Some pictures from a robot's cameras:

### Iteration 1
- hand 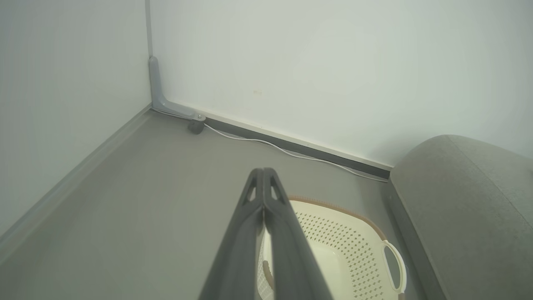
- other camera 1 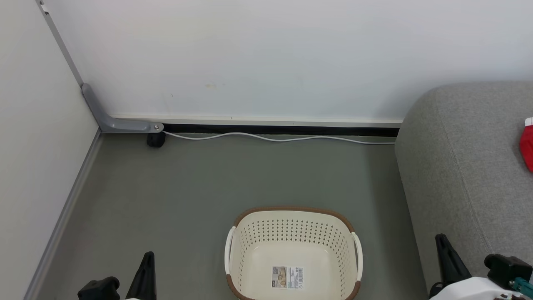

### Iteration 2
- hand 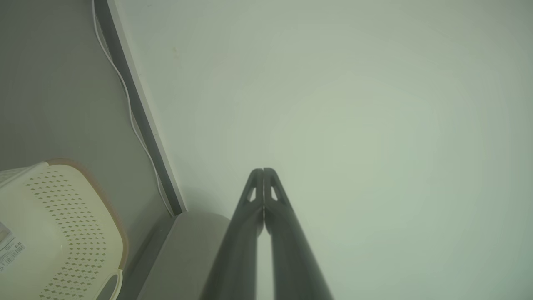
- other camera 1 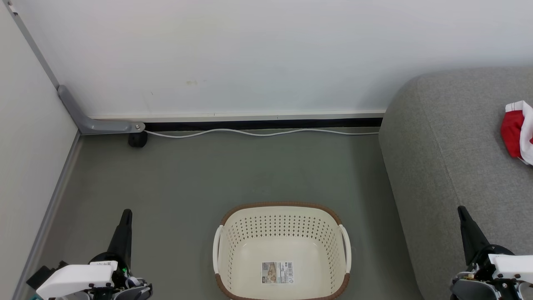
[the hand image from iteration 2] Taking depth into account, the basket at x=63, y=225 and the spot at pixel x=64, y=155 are 0.170 m apart.
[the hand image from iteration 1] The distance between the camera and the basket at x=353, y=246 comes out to 0.549 m.
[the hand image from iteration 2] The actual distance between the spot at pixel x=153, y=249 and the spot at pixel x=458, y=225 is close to 1.310 m.
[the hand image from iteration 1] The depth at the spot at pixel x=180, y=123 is 0.848 m.
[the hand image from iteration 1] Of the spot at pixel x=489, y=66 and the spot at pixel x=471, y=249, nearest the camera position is the spot at pixel x=471, y=249.
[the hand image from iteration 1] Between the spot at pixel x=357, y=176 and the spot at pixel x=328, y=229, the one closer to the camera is the spot at pixel x=328, y=229.
